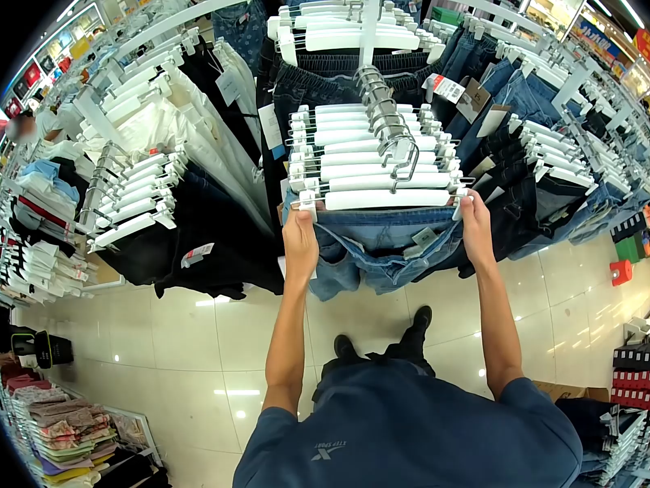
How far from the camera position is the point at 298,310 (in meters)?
0.399

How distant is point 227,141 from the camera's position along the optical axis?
2.110 feet

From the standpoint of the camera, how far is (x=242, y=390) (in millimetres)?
1317

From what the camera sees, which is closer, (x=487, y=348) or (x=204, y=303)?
(x=487, y=348)

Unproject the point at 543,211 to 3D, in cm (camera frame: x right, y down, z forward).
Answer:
(63.8, -11.2, 52.3)

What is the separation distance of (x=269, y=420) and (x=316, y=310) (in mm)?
1233

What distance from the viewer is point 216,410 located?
1274mm

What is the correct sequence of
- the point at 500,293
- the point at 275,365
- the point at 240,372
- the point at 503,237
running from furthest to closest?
the point at 240,372 → the point at 503,237 → the point at 275,365 → the point at 500,293

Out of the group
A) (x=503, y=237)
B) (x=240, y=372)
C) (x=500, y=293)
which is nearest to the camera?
(x=500, y=293)

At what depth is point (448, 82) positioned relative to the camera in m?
0.387

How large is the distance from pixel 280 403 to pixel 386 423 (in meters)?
0.180

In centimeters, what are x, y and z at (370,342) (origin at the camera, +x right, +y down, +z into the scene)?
(25.8, 57.3, 135.9)

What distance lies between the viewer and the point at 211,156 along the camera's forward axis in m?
0.540

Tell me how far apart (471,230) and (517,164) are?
32.6 centimetres

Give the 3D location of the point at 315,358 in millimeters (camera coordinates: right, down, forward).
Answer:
(-69, 675, 1369)

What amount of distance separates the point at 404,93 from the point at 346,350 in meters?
1.269

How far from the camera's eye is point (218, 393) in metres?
1.290

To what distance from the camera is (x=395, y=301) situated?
1.454 m

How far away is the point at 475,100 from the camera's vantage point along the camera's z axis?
51.8 cm

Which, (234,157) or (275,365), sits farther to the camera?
(234,157)

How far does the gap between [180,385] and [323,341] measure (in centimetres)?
109.1

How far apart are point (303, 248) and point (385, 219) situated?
15.1cm
